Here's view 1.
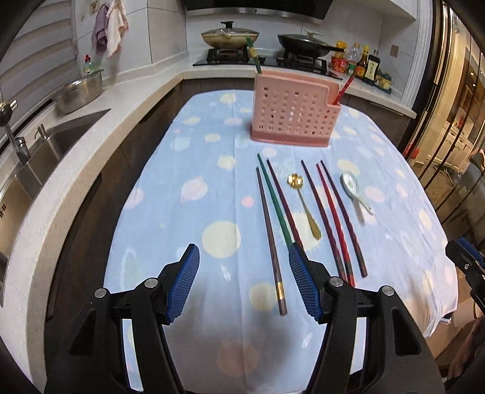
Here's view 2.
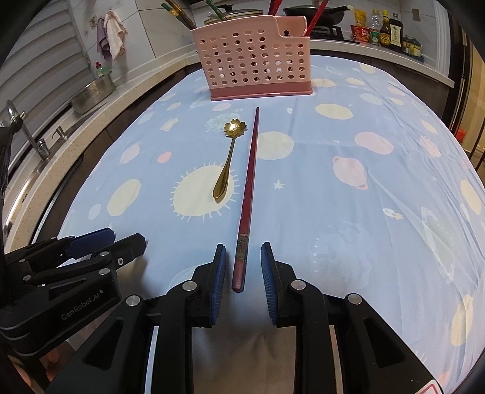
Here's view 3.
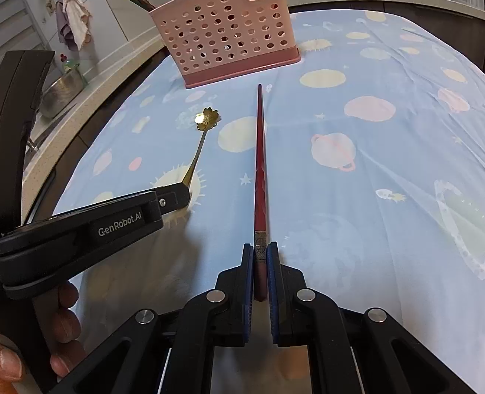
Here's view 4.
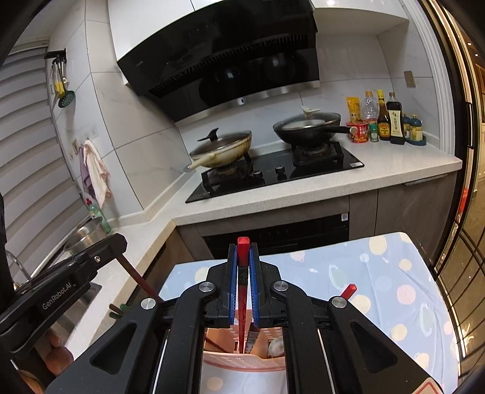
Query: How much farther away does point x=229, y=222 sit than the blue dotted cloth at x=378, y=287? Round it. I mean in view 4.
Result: 42 centimetres
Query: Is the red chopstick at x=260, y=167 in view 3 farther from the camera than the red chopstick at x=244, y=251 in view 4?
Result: yes
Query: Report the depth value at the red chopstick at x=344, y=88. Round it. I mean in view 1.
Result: 32 centimetres
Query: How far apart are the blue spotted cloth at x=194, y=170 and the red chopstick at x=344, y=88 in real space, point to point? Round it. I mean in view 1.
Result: 37 centimetres
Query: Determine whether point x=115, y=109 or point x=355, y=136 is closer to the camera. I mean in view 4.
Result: point x=115, y=109
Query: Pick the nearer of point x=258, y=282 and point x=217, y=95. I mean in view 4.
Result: point x=258, y=282
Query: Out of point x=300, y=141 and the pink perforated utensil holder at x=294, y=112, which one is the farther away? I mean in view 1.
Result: point x=300, y=141
